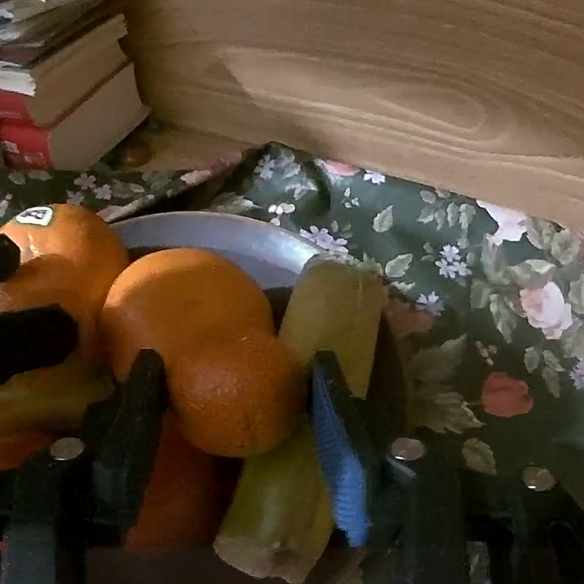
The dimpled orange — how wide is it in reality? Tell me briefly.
Around 0.034 metres across.
